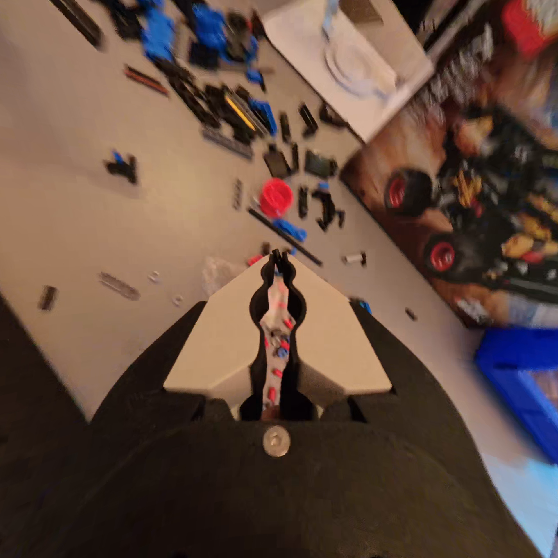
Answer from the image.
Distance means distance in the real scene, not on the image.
1. Based on this photo, what's the distance between point (76, 349) and point (290, 108)?
around 323 mm
2. Compute the depth difference, point (290, 108) minus point (76, 349).
around 122 mm
3. Which is closer to where the photo was taken from, point (171, 7) or point (271, 405)?
point (271, 405)
4. Check whether the distance from the camera to point (357, 130) is below 400 mm. (Y/N)
Y
5. point (60, 193) or point (96, 77) nearer to camera
point (60, 193)
6. how far apart point (271, 405) and point (96, 77)
around 329 mm
7. Could you work out the distance between point (60, 193) and point (171, 7)?
around 248 mm
